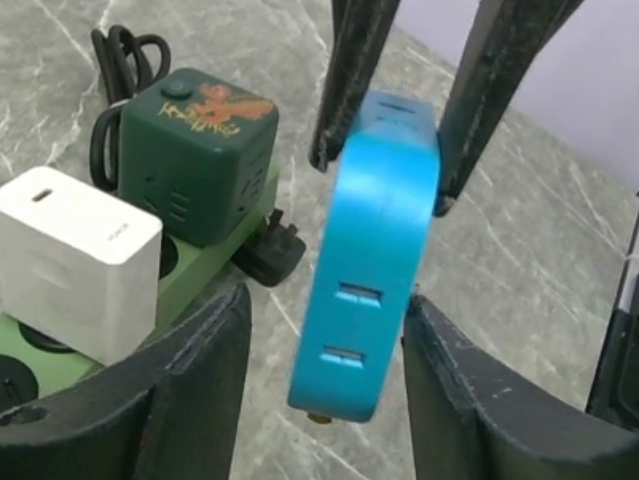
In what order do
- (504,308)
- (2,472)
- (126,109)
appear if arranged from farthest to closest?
(504,308) → (126,109) → (2,472)

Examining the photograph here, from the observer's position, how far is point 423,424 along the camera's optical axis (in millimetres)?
118

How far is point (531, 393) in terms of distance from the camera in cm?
8.7

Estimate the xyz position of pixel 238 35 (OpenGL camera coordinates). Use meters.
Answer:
(-0.072, 0.182, -0.557)

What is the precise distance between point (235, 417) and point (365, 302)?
5.2 cm

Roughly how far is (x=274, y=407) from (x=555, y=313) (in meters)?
0.249

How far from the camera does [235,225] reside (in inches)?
12.11

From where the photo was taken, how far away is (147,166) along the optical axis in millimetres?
280

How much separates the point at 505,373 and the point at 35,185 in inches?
7.38

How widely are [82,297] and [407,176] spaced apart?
0.520 ft

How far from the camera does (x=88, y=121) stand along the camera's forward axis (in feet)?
1.306

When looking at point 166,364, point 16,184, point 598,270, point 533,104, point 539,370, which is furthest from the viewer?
point 533,104

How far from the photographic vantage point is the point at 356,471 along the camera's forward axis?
0.302m

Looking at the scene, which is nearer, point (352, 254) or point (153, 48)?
point (352, 254)

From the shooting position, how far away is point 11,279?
0.234 meters

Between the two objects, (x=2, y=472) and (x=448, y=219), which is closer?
(x=2, y=472)

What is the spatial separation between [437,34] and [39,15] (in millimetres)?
450

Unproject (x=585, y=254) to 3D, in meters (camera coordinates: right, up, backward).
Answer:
(0.234, -0.013, -0.537)

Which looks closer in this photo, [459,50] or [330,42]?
[330,42]

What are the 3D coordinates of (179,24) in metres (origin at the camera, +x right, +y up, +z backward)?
(-0.118, 0.182, -0.529)

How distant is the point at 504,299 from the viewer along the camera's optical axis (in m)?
0.445

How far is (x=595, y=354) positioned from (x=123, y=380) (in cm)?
42.3

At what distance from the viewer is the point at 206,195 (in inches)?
10.99
